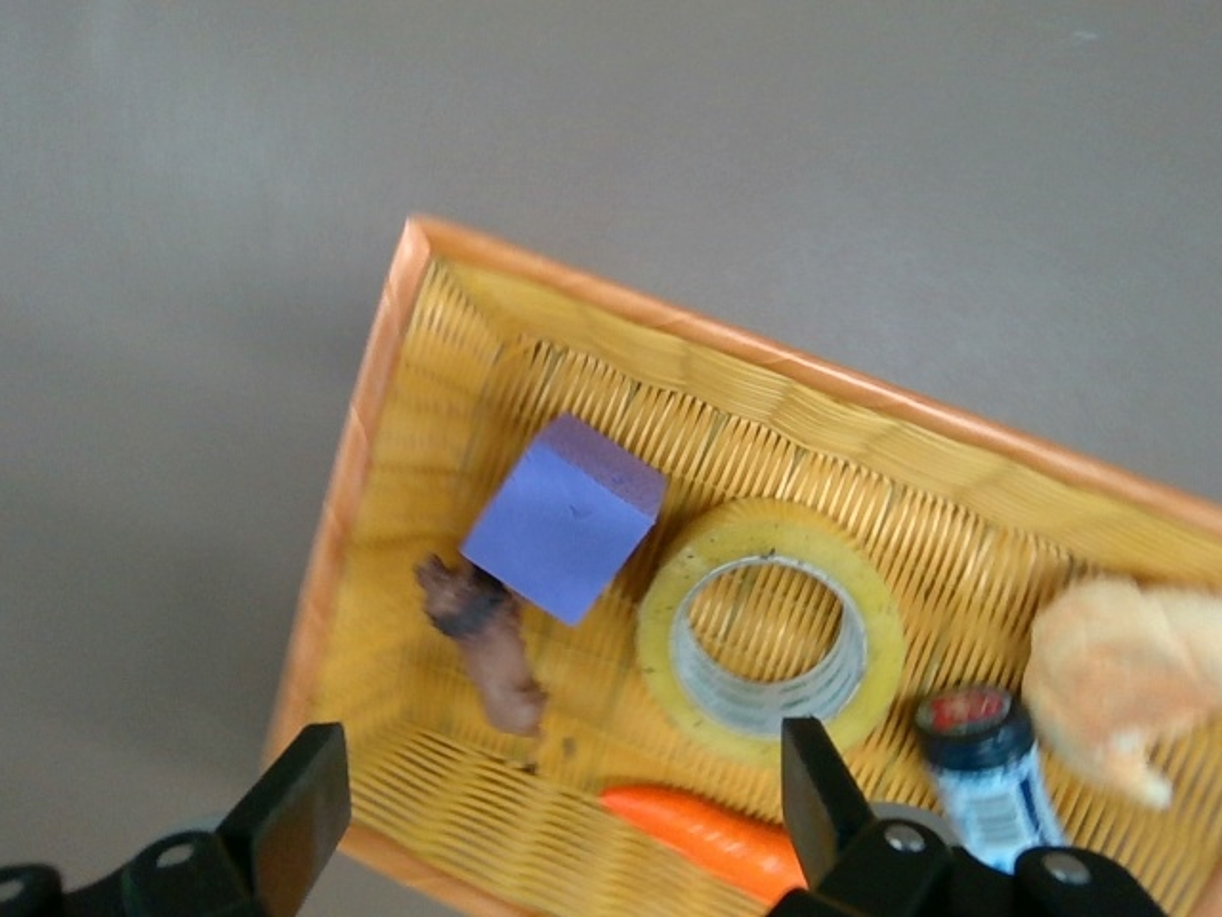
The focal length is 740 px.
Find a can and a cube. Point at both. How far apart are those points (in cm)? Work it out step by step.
Can: pixel (984, 767), depth ~ 30.5 cm
Cube: pixel (564, 518), depth ~ 29.9 cm
Gap in the image plane ~ 20.3 cm
Depth gap = 30.5 - 29.9 = 0.6 cm
Distance = sqrt(gap in the image plane**2 + depth gap**2) = sqrt(20.3**2 + 0.6**2) = 20.3 cm
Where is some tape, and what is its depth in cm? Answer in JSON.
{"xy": [774, 621], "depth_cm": 36.0}
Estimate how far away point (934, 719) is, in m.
0.328
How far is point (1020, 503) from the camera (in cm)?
30.2
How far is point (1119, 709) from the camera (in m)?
0.288
